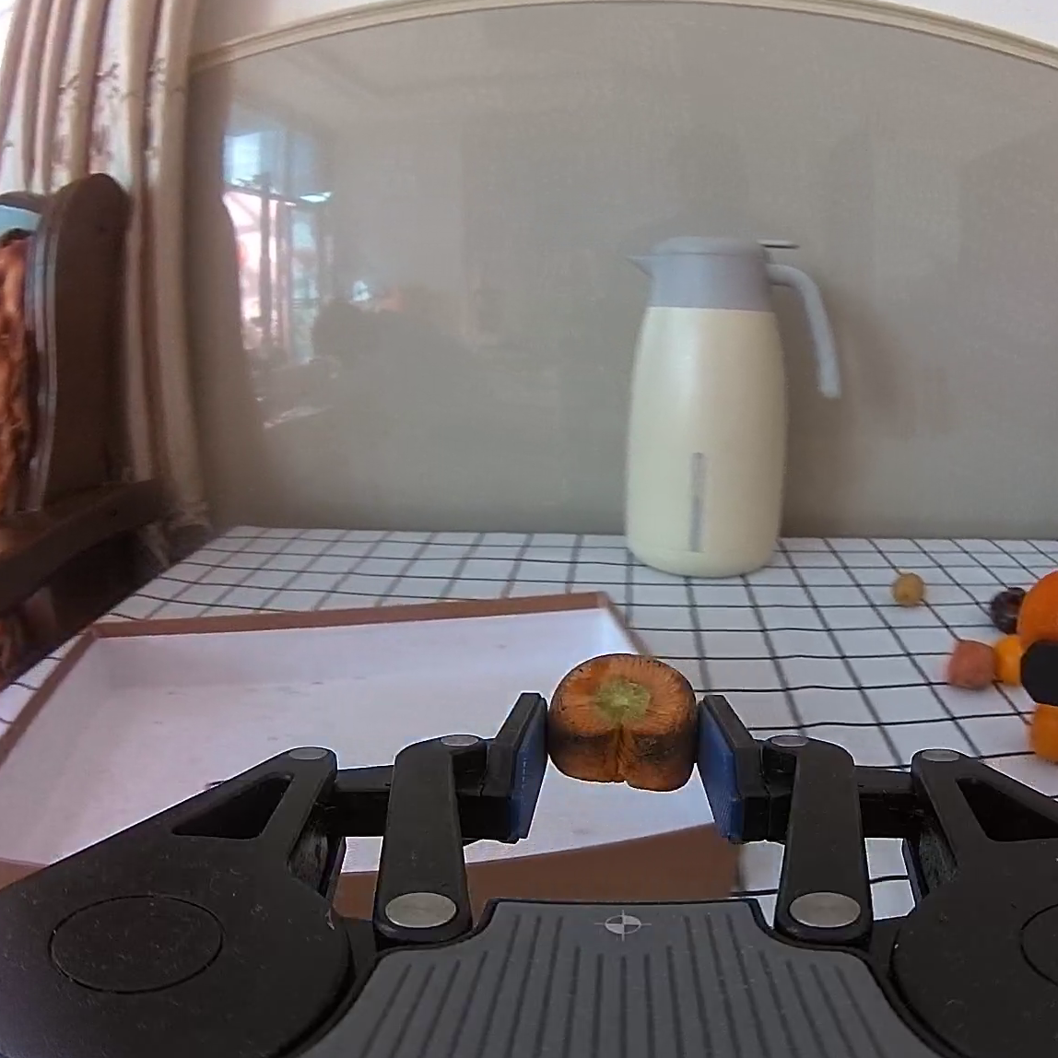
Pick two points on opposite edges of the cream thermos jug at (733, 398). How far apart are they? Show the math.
Real span ≈ 27.2 cm
Edge pixels: (729, 574), (737, 241)
Span in pixels = sqrt((737 - 729)^2 + (574 - 241)^2) = 333 px
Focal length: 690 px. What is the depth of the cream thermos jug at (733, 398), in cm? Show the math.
Depth = focal length * real span / span in pixels = 690 * 27.2 / 333 = 56.4 cm
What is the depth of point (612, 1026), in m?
0.046
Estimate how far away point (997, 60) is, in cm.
53.4
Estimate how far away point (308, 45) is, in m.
0.552
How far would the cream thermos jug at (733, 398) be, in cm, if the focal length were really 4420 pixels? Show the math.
Depth = focal length * real span / span in pixels = 4420 * 27.2 / 333 = 361.0 cm
